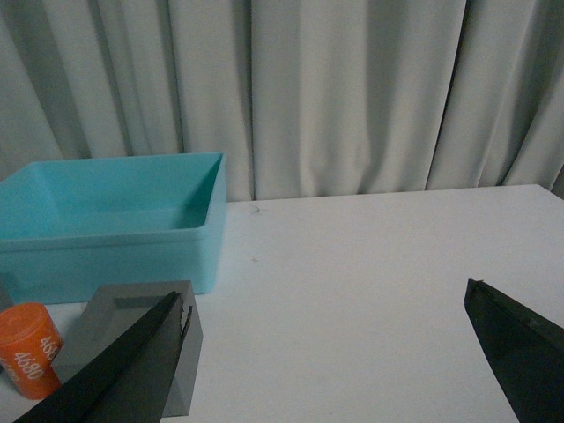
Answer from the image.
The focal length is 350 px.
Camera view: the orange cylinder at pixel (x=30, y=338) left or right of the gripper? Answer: left
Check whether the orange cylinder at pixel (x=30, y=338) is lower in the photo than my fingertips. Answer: yes
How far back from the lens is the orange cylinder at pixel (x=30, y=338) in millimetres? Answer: 293
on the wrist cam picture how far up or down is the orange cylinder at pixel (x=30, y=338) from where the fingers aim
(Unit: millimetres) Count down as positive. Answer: +167
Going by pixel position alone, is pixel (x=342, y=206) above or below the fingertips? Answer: above
